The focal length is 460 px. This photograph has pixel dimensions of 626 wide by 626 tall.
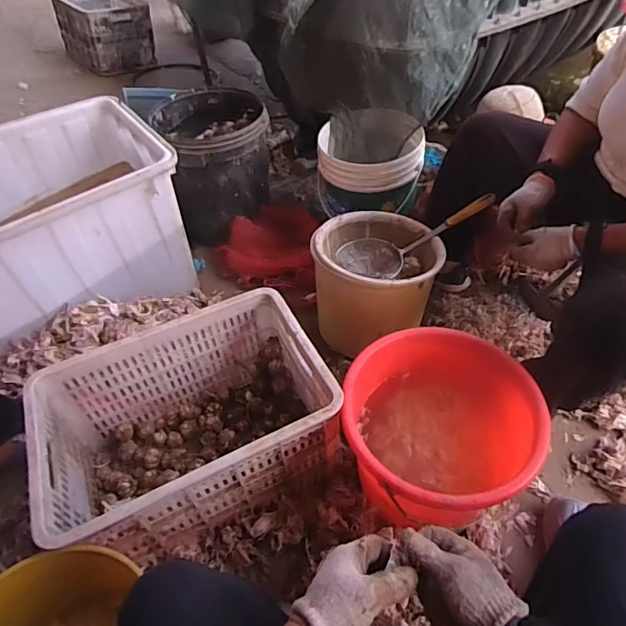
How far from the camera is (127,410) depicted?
1070mm

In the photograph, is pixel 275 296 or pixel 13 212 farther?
pixel 13 212

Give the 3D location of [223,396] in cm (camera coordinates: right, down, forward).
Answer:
(-22.2, 20.8, 115.1)

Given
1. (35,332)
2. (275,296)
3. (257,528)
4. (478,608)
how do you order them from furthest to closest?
1. (35,332)
2. (275,296)
3. (257,528)
4. (478,608)

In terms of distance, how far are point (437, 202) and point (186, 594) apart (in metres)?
1.033

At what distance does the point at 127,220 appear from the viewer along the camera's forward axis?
1.146 m

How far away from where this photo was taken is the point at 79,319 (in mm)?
1129

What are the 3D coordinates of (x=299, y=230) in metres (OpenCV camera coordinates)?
(-0.044, -0.280, 1.569)

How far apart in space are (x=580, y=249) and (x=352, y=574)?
72.7cm

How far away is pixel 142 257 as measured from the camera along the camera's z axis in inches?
49.14

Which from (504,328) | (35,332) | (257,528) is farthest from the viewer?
(504,328)

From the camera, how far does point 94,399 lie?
3.245ft

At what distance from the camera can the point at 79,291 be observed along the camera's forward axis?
1158mm

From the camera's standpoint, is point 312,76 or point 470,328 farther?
point 312,76

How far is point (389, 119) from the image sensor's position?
4.803 ft

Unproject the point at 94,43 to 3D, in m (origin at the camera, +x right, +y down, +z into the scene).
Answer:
(-1.132, -1.396, 2.401)

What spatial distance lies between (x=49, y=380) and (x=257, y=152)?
34.17 inches

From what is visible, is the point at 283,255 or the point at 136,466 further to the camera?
the point at 283,255

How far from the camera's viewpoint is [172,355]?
1.008 metres

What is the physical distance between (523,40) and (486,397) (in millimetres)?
1282

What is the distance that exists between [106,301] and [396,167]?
33.97 inches

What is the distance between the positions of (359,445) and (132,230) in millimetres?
796

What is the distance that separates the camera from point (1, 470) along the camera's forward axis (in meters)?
1.031
